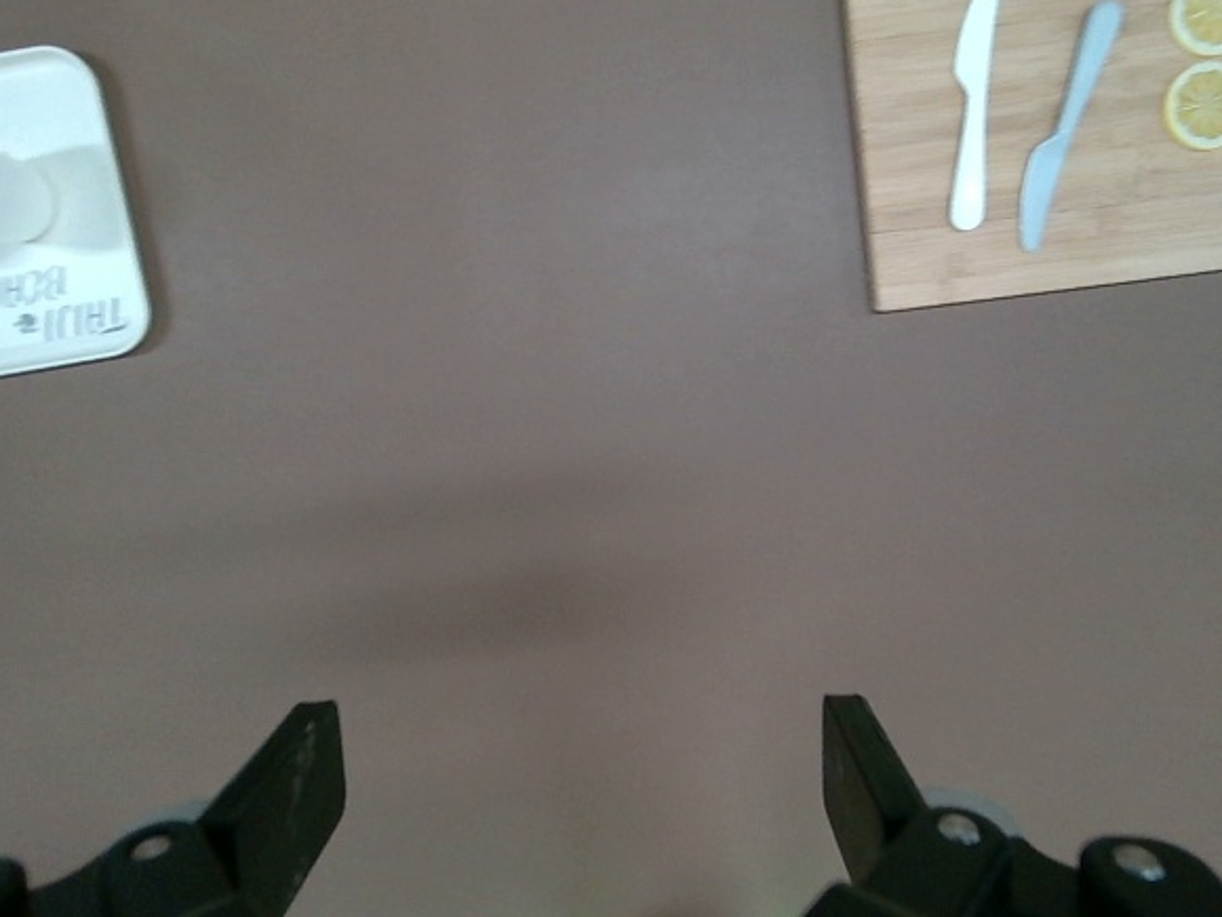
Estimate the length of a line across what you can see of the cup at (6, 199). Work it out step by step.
True size: about 6.1 cm
Opposite edges: (6, 154), (6, 245)
Size in the image = 245 - 154 = 91 px
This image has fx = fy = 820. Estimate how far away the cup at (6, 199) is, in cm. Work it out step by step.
Depth = focal length * true size / size in the image = 820 * 6.1 / 91 = 55.0 cm
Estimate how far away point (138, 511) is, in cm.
61.5
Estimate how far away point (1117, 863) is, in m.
0.095
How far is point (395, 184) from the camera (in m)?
0.587
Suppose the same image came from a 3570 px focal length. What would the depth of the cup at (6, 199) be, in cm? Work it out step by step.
Depth = focal length * true size / size in the image = 3570 * 6.1 / 91 = 239.3 cm
